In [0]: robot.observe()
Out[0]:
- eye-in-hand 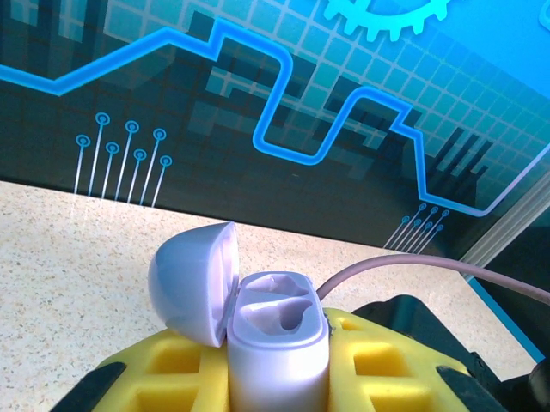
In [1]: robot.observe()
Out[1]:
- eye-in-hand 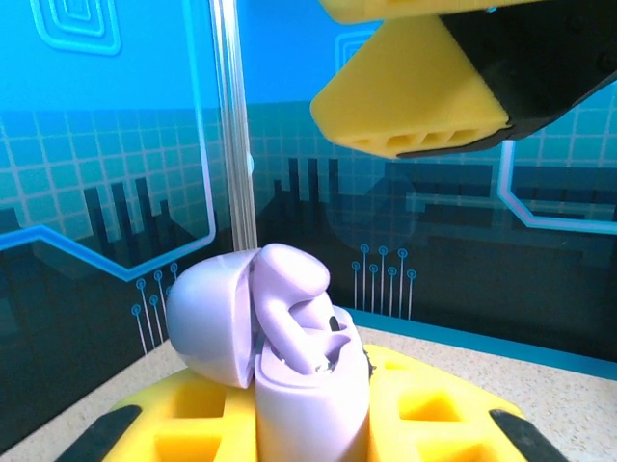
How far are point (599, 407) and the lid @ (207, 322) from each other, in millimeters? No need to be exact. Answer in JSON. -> {"result_mm": 618}
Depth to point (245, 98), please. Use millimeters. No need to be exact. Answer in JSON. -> {"result_mm": 745}
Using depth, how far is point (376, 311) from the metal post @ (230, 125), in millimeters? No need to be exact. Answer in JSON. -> {"result_mm": 474}
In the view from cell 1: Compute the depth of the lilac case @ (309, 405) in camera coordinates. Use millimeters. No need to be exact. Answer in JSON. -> {"result_mm": 56}
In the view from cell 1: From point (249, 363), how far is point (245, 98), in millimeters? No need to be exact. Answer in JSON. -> {"result_mm": 747}
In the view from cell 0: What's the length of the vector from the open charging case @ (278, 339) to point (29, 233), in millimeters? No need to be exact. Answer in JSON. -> {"result_mm": 454}
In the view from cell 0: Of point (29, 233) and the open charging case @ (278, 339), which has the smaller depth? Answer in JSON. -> {"result": "open charging case @ (278, 339)"}
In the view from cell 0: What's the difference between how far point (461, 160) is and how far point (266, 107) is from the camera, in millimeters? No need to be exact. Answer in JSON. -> {"result_mm": 161}
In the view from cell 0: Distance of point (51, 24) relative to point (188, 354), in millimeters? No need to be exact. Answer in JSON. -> {"result_mm": 441}
